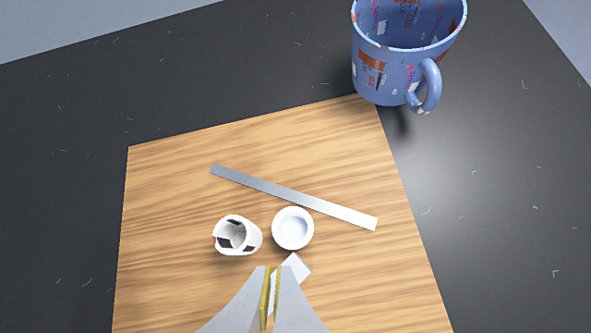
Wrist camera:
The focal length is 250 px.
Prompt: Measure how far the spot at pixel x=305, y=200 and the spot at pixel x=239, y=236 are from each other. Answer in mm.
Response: 68

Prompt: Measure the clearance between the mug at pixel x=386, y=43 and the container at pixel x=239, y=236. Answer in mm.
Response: 165

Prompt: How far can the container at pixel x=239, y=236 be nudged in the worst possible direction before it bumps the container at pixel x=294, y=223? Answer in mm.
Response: 12

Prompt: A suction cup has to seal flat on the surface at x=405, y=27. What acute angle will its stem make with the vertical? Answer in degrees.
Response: 85

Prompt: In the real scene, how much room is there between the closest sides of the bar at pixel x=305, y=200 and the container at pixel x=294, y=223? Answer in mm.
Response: 6

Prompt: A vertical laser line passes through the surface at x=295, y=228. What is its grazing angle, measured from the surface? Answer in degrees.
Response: 90

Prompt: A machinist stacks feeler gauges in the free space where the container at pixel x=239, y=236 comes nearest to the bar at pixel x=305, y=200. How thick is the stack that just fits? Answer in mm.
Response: 31

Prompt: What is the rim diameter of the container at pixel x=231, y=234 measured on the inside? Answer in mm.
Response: 25

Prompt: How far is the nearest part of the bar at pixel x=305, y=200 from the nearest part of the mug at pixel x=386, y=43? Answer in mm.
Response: 99

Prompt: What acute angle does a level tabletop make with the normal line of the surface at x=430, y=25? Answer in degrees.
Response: 4

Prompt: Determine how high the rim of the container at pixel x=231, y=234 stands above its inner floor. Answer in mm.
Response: 36

